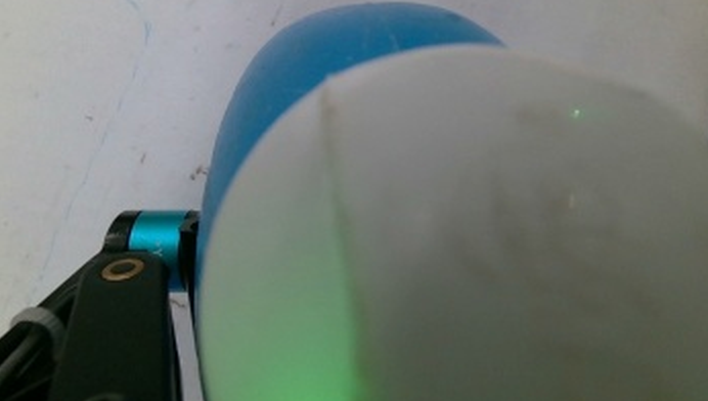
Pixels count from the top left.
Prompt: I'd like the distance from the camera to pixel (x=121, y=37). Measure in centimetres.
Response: 24.0

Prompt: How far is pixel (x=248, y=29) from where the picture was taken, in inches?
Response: 9.5

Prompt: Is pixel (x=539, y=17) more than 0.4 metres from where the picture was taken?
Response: No.

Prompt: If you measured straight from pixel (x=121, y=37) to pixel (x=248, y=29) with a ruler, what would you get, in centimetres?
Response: 7.2

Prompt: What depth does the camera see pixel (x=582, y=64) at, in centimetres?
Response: 24.0

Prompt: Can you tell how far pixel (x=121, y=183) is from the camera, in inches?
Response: 8.9

